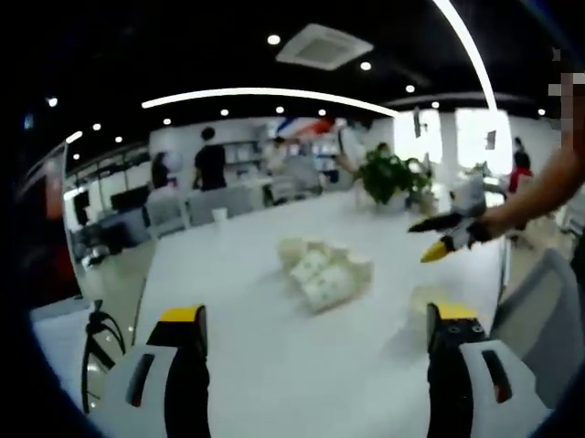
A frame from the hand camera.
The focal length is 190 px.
Which sits further from the lens, pixel (356, 160) or pixel (196, 321)?
[A] pixel (356, 160)
[B] pixel (196, 321)
A
How far into the scene is the potted plant @ (388, 175), counting from the camera?
[A] 3618mm
[B] 350mm
[C] 1661mm
[D] 763mm
D
farther from camera: the white table @ (228, 274) than the paper cups @ (324, 272)?
[A] Yes
[B] No
A
